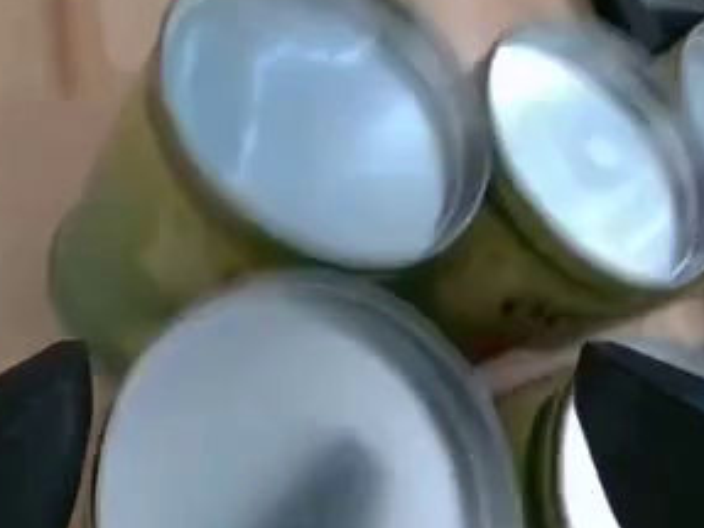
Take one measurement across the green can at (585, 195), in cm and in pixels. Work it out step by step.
True size ≈ 7.8 cm
Edge pixels: (530, 345), (639, 50)
Apparent size = sqrt((639 - 530)^2 + (345 - 50)^2) = 314 px
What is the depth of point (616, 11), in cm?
43.7
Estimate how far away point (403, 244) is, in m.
0.140
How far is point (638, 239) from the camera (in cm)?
17.0
